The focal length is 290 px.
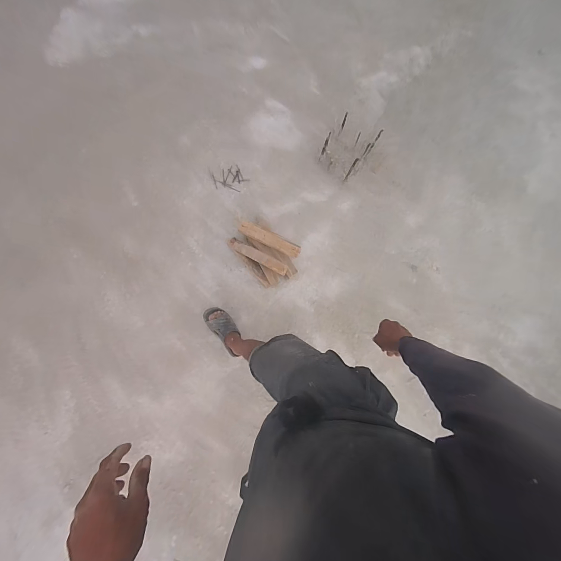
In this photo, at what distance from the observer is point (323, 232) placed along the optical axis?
60.74 inches

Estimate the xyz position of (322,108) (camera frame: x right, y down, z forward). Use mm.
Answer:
(251, -1024, 1698)

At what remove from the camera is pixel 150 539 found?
4.590ft

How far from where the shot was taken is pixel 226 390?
149.5 centimetres

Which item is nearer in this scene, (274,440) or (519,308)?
(274,440)

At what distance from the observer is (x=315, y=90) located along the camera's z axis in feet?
5.679

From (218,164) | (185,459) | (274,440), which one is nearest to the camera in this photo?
(274,440)

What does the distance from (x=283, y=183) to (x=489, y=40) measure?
5.394 ft

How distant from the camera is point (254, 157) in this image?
1.670 metres

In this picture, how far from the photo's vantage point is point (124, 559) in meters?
0.324

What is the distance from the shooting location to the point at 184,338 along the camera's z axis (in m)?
1.558

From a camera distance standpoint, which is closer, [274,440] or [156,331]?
[274,440]

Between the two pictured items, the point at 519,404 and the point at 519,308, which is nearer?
the point at 519,404

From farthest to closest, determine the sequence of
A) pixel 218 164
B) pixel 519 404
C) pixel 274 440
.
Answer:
pixel 218 164, pixel 274 440, pixel 519 404

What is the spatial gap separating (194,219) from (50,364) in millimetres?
1099

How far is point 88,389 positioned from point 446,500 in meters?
1.756

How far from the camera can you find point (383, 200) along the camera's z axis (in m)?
1.570

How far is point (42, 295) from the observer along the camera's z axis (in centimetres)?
155.7

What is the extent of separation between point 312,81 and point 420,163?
81.7 centimetres

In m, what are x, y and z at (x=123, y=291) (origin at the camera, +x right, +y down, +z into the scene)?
(-0.869, 0.059, 1.582)

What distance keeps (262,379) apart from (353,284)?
0.879 meters

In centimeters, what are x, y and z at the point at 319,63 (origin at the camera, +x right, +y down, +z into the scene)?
(23.5, -132.2, 174.1)

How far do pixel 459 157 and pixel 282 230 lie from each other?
3.700ft
